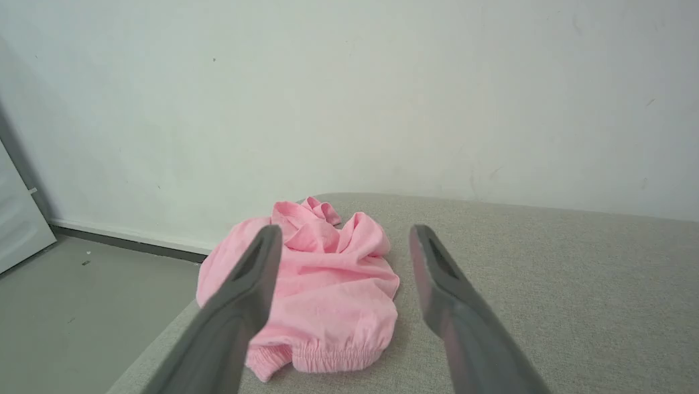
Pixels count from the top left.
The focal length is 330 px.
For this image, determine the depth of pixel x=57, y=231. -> 1.186 metres
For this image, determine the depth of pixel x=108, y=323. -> 0.812 metres
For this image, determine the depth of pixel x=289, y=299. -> 0.264 metres
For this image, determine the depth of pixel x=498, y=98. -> 0.476 metres
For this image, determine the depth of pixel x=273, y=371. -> 0.257 metres
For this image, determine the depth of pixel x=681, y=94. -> 0.403 metres
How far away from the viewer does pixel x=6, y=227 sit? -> 0.965 metres
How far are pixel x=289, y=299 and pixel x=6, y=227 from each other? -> 1.208 metres
